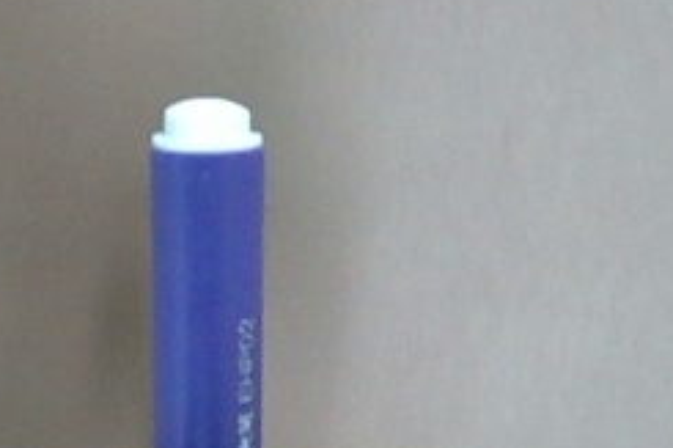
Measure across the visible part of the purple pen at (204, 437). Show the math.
Physical span: about 1.5 cm
Edges: (155, 437), (259, 437)
Span in the image = 259 - 155 = 104 px
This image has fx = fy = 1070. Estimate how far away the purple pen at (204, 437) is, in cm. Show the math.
Distance from the camera = focal length * physical span / span in the image = 1070 * 1.5 / 104 = 15.4 cm
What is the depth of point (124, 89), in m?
0.334
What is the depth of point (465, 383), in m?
0.327
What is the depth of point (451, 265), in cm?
32.8
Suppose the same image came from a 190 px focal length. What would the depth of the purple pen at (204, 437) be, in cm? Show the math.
Distance from the camera = focal length * physical span / span in the image = 190 * 1.5 / 104 = 2.7 cm
